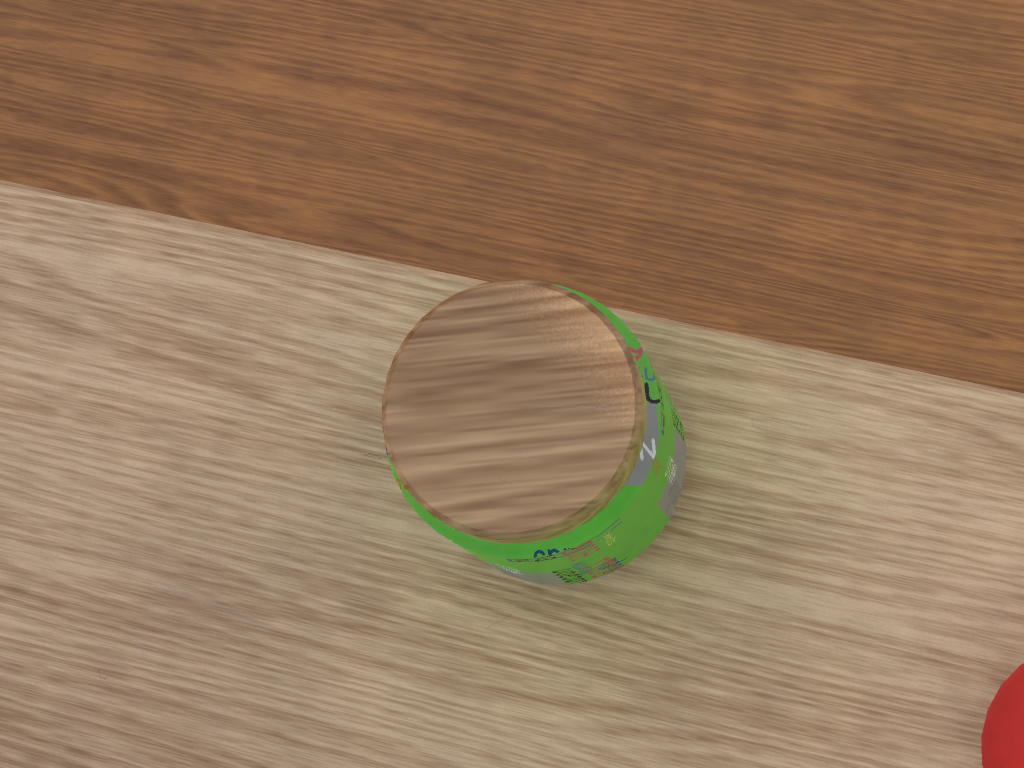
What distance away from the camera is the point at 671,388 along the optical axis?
2.671ft

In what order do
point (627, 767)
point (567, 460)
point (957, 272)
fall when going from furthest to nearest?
point (957, 272), point (627, 767), point (567, 460)

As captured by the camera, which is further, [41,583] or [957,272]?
[957,272]

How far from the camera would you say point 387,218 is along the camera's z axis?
1559 mm

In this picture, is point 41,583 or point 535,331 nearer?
point 535,331

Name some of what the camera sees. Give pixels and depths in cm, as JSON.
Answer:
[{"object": "jar", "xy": [533, 431], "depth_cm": 71.3}]

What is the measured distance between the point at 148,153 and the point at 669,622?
0.88 m

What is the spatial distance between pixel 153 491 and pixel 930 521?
0.27m

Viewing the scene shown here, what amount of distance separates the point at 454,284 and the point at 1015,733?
25.1cm

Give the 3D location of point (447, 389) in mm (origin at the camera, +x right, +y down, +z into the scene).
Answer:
(-20, 2, 720)

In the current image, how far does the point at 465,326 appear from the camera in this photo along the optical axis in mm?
722

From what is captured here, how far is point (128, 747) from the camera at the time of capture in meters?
0.82

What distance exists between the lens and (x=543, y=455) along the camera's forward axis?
71.1cm

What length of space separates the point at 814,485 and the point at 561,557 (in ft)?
0.36

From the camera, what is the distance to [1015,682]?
73.3 centimetres

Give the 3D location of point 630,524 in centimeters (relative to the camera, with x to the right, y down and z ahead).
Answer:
(3.7, 4.4, 74.7)

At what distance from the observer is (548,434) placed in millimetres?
712

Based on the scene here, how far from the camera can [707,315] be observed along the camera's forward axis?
4.955 feet
